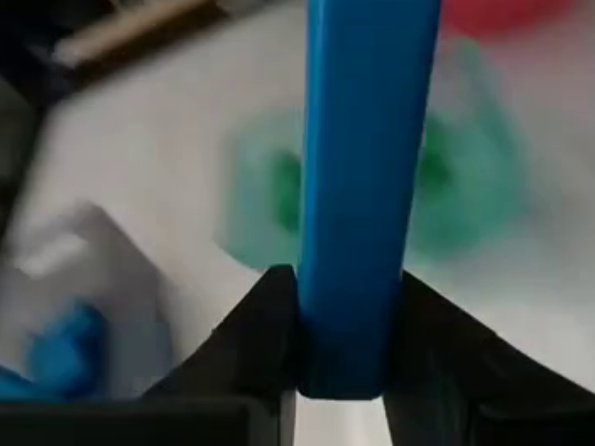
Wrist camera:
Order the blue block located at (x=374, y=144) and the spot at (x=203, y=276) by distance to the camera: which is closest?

blue block located at (x=374, y=144)

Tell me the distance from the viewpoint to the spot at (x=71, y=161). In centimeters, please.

63.5

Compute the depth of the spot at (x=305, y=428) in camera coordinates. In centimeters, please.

32.6

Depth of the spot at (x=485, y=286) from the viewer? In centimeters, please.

32.8

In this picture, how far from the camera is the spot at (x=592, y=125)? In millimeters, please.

357

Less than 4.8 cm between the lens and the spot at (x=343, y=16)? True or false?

false

